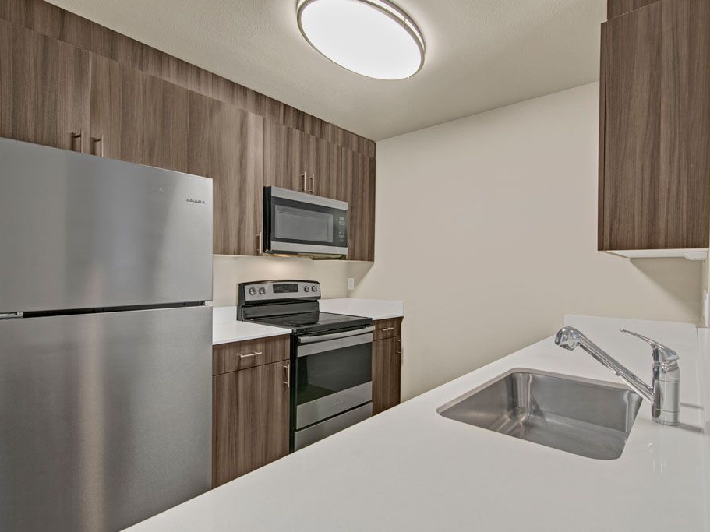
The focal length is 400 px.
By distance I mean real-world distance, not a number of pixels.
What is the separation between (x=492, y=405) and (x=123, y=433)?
53.8 inches

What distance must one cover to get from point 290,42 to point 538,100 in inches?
65.6

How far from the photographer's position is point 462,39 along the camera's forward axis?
1.98 metres

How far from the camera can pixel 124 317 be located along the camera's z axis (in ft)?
4.90

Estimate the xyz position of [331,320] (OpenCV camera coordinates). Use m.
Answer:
(-0.16, 0.36, 2.67)

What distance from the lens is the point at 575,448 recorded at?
1276 mm

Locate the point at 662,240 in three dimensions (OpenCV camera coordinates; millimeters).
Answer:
(962, -81, 1296)

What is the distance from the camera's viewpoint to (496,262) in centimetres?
285

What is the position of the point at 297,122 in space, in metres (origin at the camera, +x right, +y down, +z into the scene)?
(-0.42, -1.05, 2.90)

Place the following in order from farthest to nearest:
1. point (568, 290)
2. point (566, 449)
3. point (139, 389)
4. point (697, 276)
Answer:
point (568, 290), point (697, 276), point (139, 389), point (566, 449)

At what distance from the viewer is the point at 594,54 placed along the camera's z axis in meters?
2.15

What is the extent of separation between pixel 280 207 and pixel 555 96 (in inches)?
74.4

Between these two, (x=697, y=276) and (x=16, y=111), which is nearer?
(x=16, y=111)

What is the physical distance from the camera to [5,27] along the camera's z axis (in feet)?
4.61

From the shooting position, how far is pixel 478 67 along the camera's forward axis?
7.45 ft

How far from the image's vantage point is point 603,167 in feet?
4.57

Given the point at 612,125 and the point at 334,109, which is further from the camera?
the point at 334,109

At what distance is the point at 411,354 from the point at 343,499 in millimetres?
2676

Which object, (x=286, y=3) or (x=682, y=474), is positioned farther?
(x=286, y=3)

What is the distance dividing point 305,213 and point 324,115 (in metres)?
0.84

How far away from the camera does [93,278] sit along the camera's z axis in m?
1.42

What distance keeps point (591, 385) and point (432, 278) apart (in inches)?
70.6

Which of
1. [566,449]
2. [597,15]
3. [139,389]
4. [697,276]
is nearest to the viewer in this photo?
[566,449]
